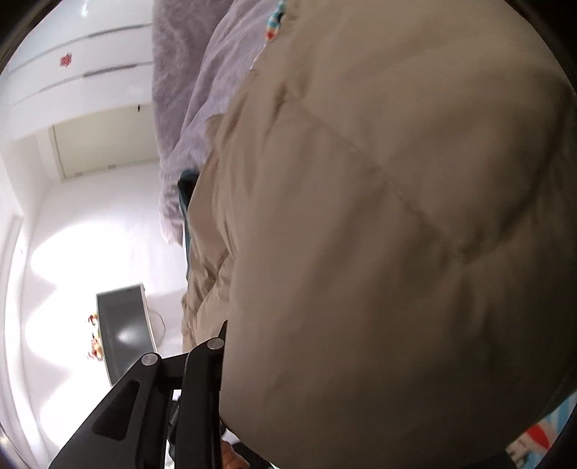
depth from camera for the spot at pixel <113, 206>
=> about 1.68 m
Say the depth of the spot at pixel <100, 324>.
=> about 1.13 m
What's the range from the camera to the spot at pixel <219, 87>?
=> about 0.37 m
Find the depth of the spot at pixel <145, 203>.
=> about 1.84 m
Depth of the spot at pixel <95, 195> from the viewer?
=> about 1.65 m
